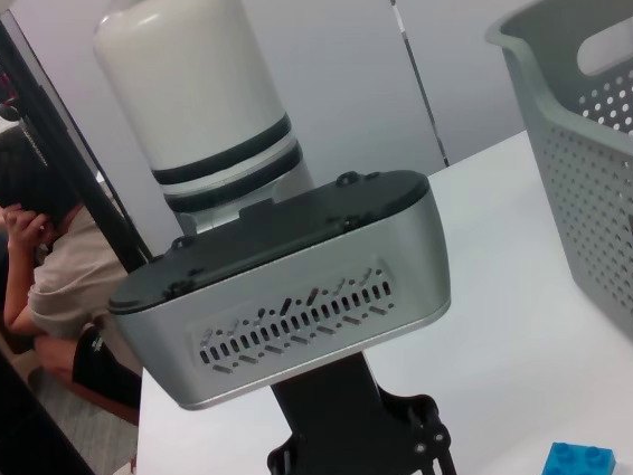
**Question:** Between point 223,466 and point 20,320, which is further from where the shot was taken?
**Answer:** point 20,320

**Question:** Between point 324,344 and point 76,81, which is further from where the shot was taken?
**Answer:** point 76,81

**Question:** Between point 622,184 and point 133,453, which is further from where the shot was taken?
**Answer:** point 133,453

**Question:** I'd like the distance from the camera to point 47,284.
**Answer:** 138.9 centimeters

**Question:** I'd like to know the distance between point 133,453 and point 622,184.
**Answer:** 170.7 centimeters

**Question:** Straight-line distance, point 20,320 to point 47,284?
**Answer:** 14.1 centimeters

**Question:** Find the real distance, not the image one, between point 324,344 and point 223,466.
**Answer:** 28.6 centimeters

